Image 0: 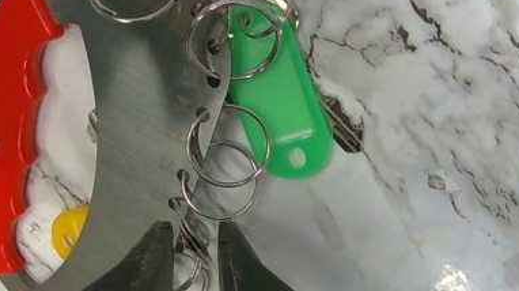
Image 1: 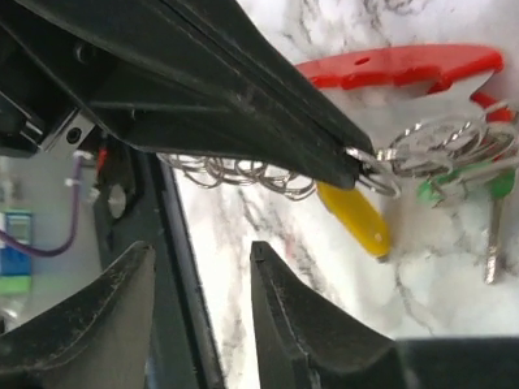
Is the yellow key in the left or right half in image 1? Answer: right
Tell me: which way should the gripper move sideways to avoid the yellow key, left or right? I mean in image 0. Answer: right
